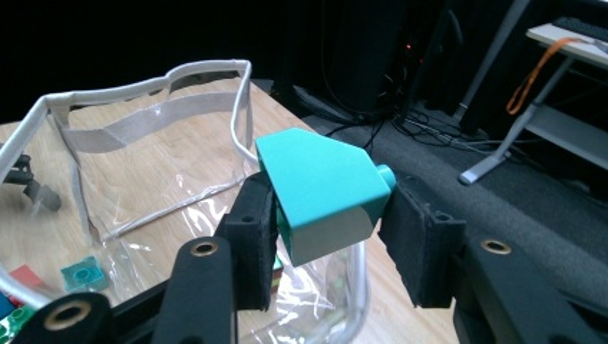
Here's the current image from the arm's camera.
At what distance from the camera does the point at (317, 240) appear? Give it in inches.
4
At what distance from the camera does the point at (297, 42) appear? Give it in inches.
64
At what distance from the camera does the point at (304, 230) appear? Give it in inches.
3
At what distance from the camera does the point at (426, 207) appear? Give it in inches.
3
